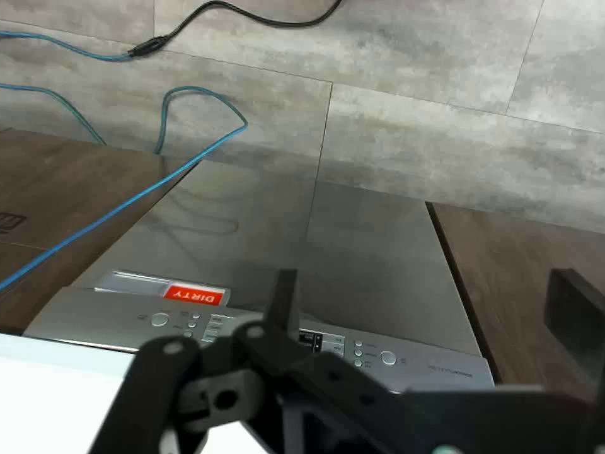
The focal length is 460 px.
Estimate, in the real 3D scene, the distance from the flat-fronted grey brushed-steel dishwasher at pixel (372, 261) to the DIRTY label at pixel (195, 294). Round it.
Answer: About 33 centimeters.
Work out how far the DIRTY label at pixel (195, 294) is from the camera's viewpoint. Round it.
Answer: About 67 centimeters.
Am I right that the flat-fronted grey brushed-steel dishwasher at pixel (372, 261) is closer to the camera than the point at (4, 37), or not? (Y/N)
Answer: Y.
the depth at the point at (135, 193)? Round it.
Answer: About 98 centimeters.
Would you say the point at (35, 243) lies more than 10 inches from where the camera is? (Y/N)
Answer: Y.
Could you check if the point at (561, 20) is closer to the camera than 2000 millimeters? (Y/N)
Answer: Y.
